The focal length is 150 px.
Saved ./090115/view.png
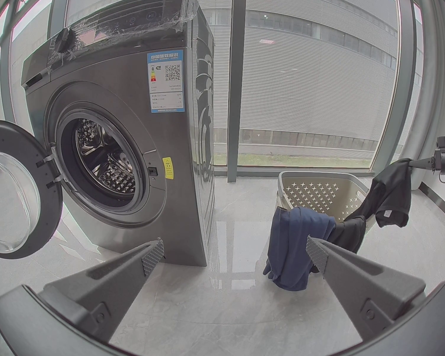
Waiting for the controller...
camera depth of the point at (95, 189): 46.3 cm
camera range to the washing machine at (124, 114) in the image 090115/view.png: 27.2 cm
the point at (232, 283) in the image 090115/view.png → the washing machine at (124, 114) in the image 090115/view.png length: 65.3 cm
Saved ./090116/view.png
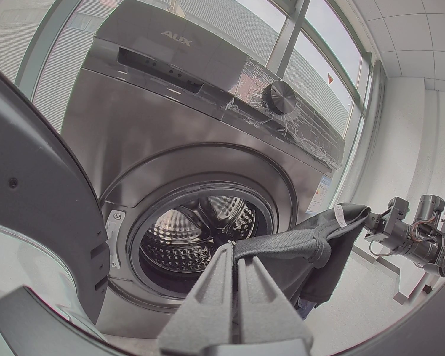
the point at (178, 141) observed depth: 21.0 cm
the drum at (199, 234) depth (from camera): 64.1 cm
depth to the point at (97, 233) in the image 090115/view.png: 54.3 cm
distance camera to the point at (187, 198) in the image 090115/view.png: 37.7 cm
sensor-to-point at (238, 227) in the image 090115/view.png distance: 78.2 cm
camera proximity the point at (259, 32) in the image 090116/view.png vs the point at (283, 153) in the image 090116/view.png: the point at (283, 153) in the image 090116/view.png
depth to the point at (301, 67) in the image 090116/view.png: 99.1 cm
